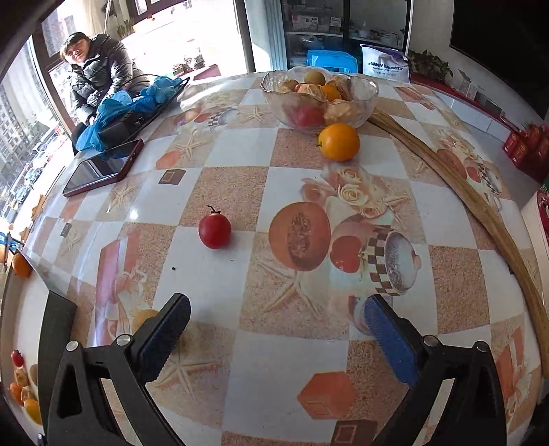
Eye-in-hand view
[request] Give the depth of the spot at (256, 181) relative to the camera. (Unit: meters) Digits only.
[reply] 0.167
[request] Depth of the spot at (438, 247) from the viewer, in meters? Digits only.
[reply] 0.125
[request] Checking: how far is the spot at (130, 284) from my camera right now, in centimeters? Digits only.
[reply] 12.8
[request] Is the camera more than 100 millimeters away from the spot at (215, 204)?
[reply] Yes.
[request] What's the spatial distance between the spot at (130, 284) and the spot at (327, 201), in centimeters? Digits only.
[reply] 16.1
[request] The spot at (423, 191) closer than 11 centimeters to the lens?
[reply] No.
